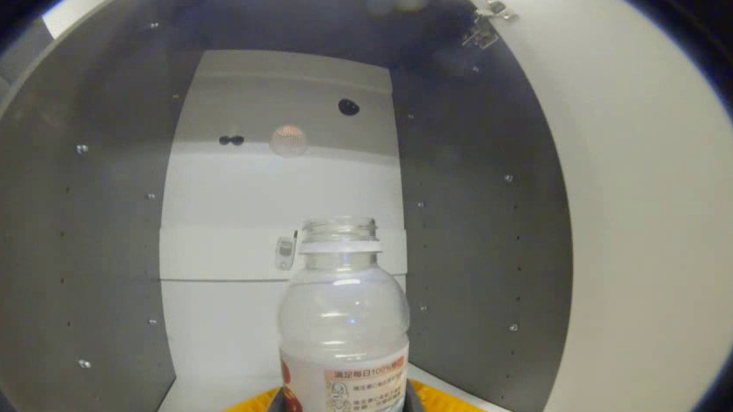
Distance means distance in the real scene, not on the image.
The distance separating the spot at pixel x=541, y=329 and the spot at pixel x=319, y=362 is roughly 8 inches.
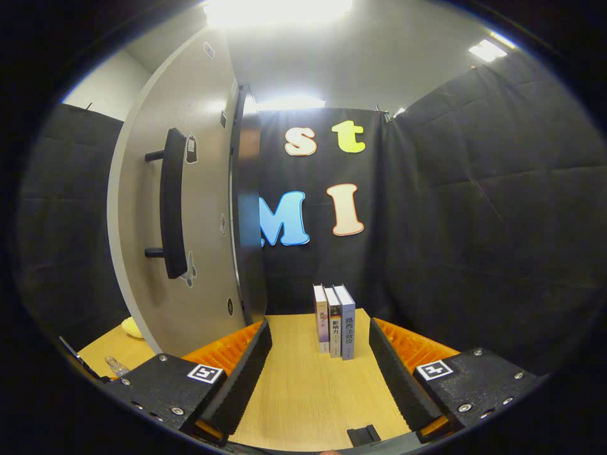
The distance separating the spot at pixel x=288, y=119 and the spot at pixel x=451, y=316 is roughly 56 inches.
